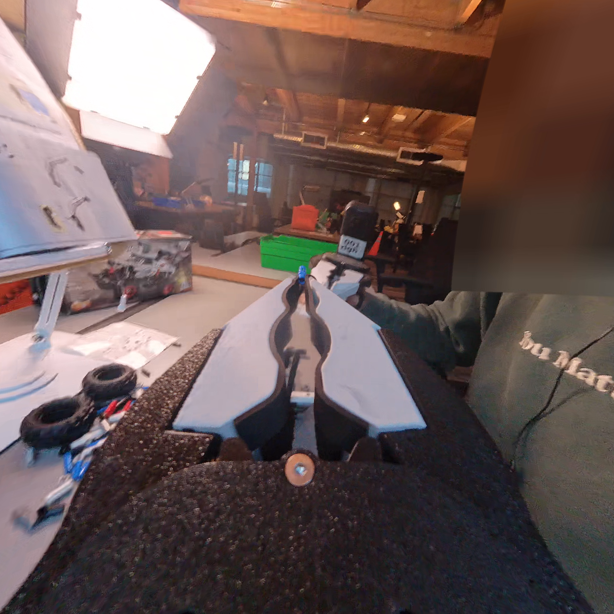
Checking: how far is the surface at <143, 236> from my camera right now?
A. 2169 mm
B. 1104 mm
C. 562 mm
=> C
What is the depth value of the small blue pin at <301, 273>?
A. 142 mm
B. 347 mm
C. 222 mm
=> A
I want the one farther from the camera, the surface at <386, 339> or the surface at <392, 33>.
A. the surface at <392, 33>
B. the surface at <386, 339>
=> A
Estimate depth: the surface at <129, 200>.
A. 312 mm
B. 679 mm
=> B
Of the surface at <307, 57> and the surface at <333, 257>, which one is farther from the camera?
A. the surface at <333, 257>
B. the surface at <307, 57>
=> B
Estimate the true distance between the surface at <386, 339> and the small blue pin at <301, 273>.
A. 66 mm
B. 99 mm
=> A
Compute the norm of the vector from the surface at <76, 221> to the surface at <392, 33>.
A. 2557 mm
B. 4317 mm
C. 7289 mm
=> B
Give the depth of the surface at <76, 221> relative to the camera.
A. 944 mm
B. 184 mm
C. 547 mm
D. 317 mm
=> D
